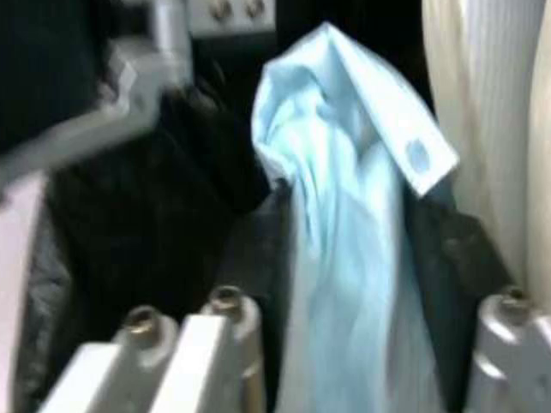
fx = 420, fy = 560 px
### How far into the scene is the surface at (x=380, y=176), counting from the camera in metres?
0.124

### Please give distance of the surface at (x=59, y=8) from the surface at (x=380, y=176). Report lengths in metres.
0.103

### Need depth of the surface at (x=59, y=8) from the camera. Report lengths in metres.
0.133

### is the camera less than 0.052 m away from the surface at (x=307, y=159)
No

### Checking: how far is the surface at (x=281, y=165) from my camera right now in metres?
0.129

### For this image, determine the depth of the surface at (x=355, y=224). Report lengths in metres.
0.123

